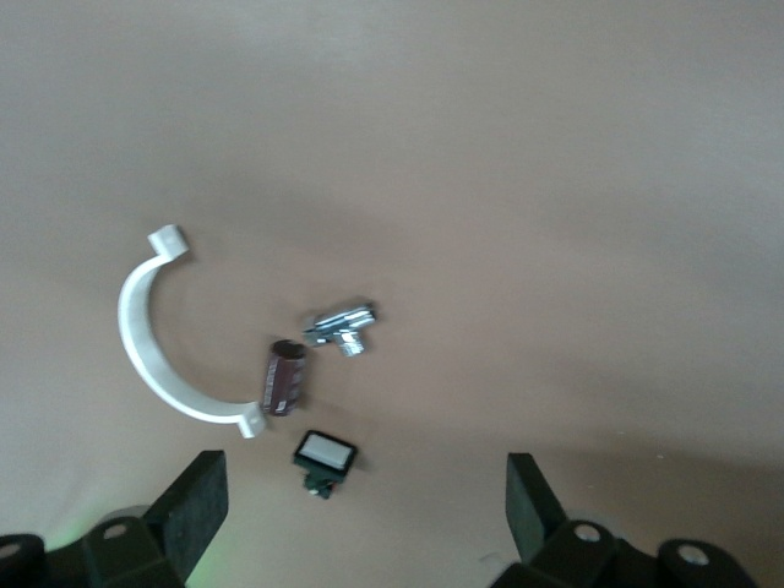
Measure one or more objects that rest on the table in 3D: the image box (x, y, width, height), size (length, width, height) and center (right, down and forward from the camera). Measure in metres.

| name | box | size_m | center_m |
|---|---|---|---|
| silver metal pipe fitting | [303, 301, 73, 55] | [0.059, 0.038, 0.022] | [-0.037, 0.029, 0.381] |
| brown cylindrical capacitor | [262, 339, 43, 78] | [0.061, 0.029, 0.028] | [-0.090, 0.072, 0.407] |

